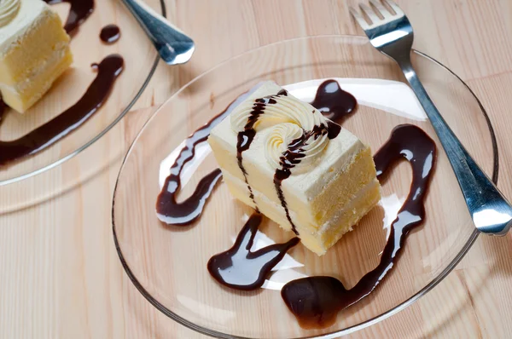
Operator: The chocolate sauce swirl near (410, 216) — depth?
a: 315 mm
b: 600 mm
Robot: b
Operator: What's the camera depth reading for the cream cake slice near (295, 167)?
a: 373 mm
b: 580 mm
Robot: b
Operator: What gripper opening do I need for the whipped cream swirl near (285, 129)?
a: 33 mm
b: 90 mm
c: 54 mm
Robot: c
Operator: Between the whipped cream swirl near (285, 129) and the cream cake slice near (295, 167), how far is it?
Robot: 27 mm
